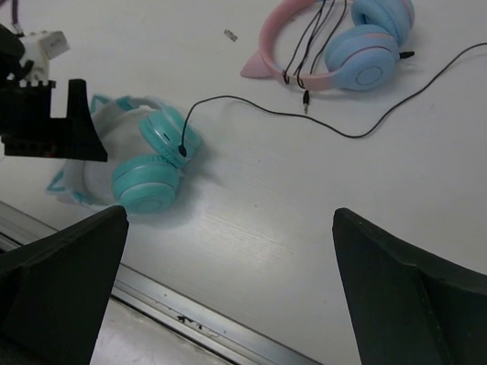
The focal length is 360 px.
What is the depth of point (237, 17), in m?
0.591
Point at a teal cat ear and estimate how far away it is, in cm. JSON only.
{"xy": [98, 102], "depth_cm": 56.2}
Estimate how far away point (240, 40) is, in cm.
57.1
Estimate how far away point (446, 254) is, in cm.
39.5
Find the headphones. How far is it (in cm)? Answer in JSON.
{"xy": [360, 57], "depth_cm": 43.1}
